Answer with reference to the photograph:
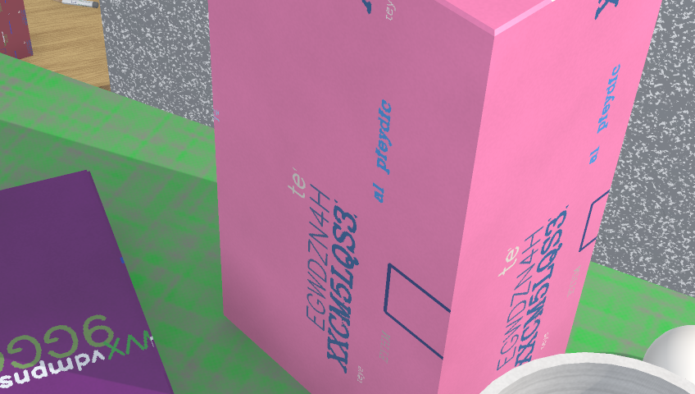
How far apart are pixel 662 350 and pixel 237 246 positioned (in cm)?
13.4

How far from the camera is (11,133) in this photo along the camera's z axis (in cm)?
45.5

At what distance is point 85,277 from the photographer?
1.223ft

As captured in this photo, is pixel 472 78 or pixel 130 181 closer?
pixel 472 78

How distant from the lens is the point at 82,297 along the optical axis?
36.7 centimetres

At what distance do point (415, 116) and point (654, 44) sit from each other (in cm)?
25.4

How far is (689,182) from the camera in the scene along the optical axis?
0.523 meters

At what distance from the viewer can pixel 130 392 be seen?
342mm

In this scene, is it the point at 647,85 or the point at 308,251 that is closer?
the point at 308,251

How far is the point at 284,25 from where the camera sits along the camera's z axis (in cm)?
28.4

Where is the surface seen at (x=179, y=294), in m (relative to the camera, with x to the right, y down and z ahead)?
(-0.057, 0.033, 0.400)

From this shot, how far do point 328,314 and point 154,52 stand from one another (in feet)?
1.046

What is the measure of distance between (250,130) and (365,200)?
0.045m

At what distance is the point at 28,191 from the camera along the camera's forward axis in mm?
399

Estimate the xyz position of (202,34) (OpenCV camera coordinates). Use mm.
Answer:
(-74, -83, 597)

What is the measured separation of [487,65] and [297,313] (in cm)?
13.8

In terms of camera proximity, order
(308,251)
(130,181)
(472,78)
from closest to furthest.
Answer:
1. (472,78)
2. (308,251)
3. (130,181)

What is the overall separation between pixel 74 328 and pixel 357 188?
115mm

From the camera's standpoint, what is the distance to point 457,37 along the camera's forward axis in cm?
23.9

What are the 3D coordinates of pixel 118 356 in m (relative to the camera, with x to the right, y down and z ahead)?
(-0.069, 0.048, 0.351)

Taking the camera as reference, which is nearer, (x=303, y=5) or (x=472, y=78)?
(x=472, y=78)

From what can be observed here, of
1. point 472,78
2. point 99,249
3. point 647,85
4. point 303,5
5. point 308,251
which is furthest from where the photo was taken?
point 647,85

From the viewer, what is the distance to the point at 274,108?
1.003 feet
